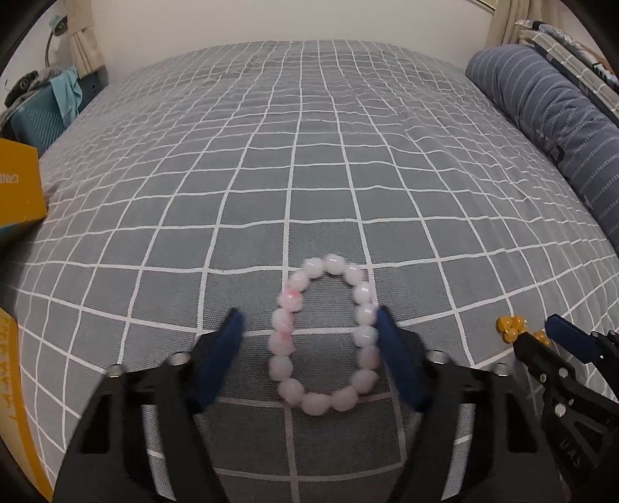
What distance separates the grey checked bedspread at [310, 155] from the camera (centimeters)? 21.5 centimeters
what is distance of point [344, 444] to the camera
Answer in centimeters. 7.8 centimeters
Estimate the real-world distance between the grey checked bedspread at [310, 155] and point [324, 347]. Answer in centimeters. 17.6 centimeters
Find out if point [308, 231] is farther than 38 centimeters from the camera no
